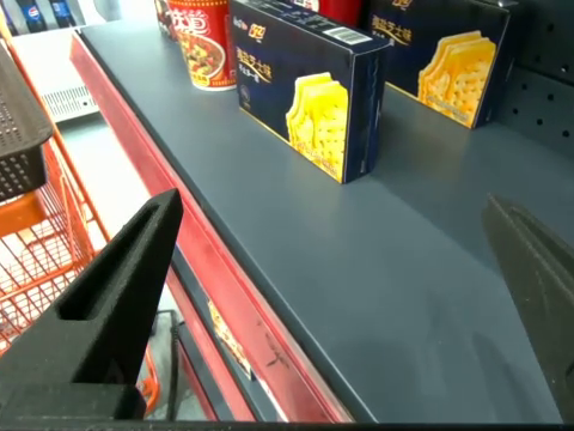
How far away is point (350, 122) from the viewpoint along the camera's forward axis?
0.286 metres

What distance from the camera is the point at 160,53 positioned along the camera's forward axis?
52.3 centimetres

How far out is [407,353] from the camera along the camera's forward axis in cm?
21.9

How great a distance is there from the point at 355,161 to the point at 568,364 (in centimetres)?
24.9

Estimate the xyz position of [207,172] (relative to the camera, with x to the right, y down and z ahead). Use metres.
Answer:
(-0.069, -0.037, 0.341)

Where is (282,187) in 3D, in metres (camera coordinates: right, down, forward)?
(-0.004, -0.024, 0.327)

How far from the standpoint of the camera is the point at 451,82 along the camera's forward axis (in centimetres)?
38.2

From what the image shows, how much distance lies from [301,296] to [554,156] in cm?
27.3

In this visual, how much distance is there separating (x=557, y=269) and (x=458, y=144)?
311mm

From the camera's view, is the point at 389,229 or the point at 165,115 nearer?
the point at 389,229

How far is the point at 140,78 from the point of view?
0.478 m

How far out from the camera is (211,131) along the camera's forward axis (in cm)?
39.0

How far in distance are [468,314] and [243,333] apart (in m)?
0.149

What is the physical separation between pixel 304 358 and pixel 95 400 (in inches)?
6.85

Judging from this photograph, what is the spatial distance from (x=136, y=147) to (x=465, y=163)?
0.323 m

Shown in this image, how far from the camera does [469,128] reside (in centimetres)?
38.4

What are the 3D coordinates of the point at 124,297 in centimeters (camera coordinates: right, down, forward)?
(-3.4, 1.7, 8.4)

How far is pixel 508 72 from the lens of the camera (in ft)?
1.150

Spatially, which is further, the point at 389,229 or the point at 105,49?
the point at 105,49

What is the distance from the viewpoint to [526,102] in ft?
1.144

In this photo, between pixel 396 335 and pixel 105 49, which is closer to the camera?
pixel 396 335

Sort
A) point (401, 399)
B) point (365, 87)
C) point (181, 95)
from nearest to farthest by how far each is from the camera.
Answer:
point (401, 399) < point (365, 87) < point (181, 95)

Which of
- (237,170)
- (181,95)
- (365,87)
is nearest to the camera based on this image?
(365,87)
